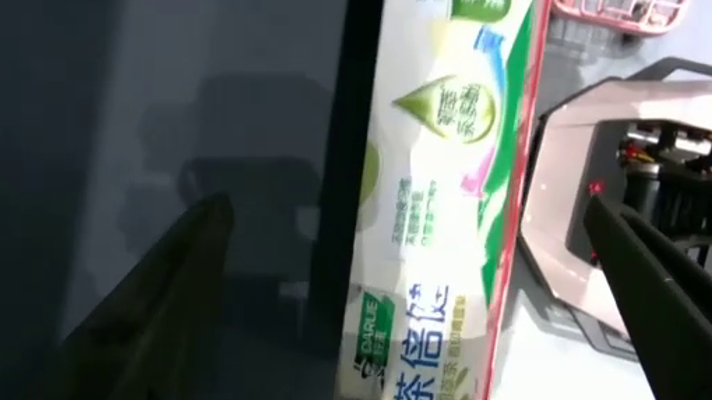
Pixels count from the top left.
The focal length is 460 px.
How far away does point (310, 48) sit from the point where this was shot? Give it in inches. 6.9
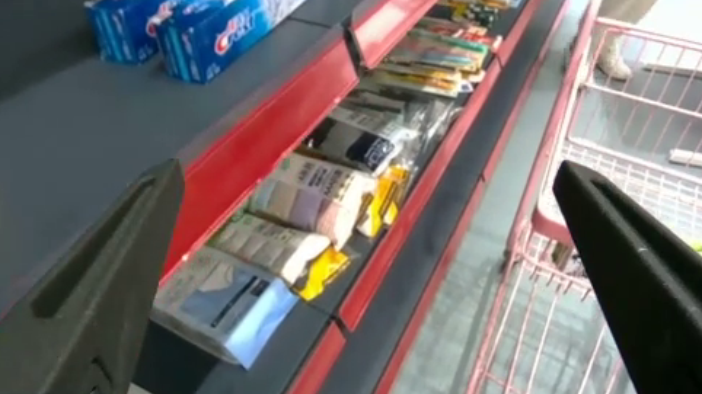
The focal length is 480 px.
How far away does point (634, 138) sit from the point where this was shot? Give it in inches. 71.8
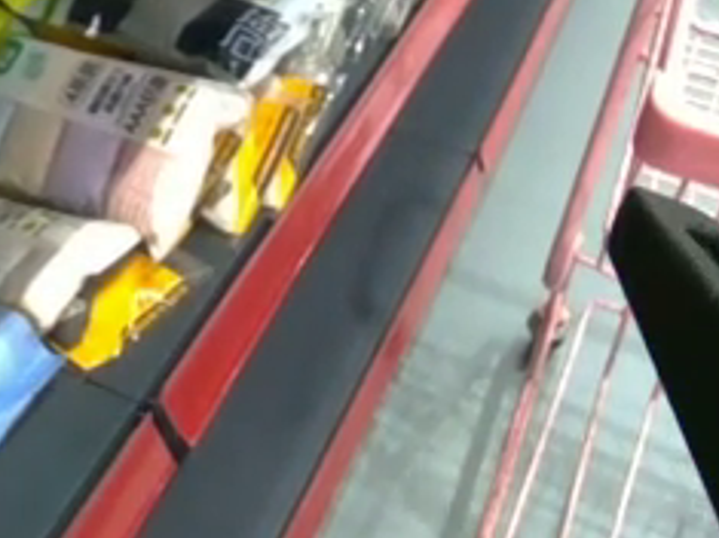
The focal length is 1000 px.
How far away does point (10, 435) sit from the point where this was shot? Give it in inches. 21.7
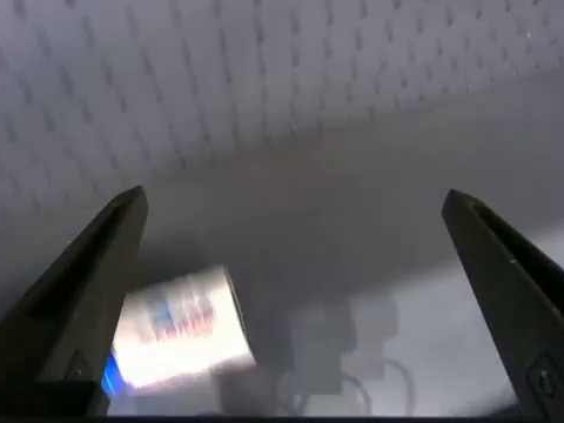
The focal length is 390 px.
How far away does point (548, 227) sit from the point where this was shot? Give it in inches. 11.9
